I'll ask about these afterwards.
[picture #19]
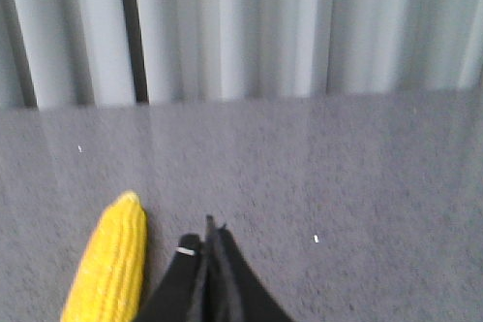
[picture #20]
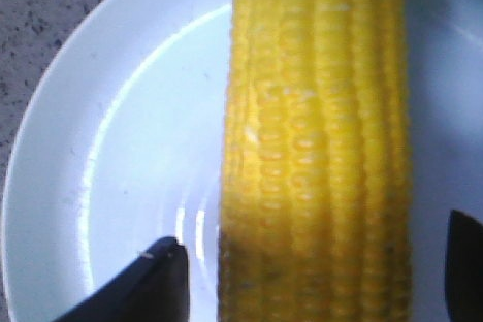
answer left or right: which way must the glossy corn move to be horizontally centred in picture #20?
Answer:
left
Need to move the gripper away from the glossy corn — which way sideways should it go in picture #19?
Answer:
right
